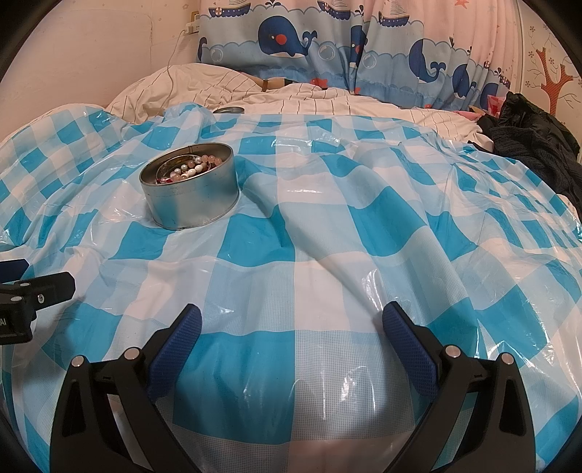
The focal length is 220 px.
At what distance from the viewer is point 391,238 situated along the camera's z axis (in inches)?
5.80

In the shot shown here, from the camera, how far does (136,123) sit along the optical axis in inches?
19.95

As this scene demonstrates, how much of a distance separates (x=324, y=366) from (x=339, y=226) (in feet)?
0.318

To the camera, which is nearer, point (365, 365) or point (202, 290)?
point (365, 365)

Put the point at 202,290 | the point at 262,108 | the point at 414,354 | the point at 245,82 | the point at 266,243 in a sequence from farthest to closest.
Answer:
the point at 245,82
the point at 262,108
the point at 266,243
the point at 202,290
the point at 414,354

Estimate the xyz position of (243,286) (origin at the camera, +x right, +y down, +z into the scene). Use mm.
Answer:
(-29, 24, 135)

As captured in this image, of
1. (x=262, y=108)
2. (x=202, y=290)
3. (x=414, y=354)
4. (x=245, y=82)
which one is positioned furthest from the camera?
(x=245, y=82)

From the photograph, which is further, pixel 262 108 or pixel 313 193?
pixel 262 108

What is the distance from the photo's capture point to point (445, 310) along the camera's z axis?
0.318 feet

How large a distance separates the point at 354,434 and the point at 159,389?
82mm

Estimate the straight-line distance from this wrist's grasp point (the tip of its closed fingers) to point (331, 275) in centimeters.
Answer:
3.0

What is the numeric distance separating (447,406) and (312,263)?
111 millimetres

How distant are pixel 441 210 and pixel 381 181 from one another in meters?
0.075

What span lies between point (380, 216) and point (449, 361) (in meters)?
0.124

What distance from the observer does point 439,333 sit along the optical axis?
0.097m

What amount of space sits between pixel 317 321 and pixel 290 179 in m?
0.141

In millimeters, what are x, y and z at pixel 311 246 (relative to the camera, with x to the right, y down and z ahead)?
(13, 0, 148)

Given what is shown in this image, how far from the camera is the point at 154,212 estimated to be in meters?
0.178

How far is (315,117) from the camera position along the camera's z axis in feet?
1.609

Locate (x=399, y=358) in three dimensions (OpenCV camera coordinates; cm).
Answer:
(4.9, 5.0, 8.5)

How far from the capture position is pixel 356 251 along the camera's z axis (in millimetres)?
139

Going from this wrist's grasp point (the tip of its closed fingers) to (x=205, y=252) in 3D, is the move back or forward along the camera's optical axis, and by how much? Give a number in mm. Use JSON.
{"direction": "forward", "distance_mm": 26}

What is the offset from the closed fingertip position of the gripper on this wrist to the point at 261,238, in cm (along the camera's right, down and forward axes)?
(-2.3, -4.3, 3.9)

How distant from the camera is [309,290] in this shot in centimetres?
12.5

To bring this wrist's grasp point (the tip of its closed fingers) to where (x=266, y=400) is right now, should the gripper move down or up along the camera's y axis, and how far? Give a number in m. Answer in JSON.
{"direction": "down", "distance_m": 0.029}

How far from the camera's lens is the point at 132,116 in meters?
0.490

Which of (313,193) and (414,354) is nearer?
(414,354)
